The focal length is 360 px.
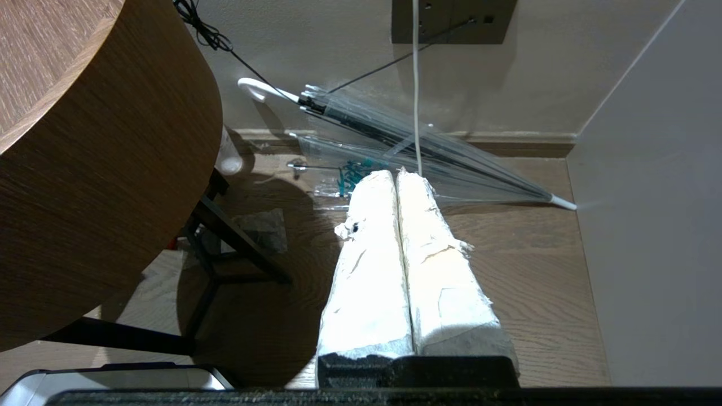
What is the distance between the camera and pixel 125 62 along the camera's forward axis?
0.23 m

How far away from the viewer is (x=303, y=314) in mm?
741

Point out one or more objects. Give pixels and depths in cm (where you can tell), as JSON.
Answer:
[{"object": "clear folded umbrella", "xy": [395, 140]}, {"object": "dark socket plate", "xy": [452, 22], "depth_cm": 53.4}, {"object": "white cable", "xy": [416, 84]}, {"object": "wood floor", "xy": [535, 271], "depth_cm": 73.7}]

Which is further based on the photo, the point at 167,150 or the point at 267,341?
the point at 267,341

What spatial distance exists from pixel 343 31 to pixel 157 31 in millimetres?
359

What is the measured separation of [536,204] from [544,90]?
0.804ft

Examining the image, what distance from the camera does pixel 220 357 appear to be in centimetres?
71.9

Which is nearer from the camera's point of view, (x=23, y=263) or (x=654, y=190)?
(x=23, y=263)

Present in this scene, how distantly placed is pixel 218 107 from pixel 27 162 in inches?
7.84

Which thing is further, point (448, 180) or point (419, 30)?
point (448, 180)

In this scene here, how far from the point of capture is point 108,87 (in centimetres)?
22.3

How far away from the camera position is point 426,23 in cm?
54.0

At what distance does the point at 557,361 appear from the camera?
671mm

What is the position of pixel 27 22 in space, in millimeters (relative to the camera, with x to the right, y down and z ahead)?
(-221, -121, 235)

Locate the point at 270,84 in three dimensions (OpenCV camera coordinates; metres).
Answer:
(-0.178, -0.232, 0.691)

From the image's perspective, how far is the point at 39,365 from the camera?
72.3 cm

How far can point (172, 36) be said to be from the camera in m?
0.29

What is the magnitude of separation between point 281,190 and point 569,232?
630 mm
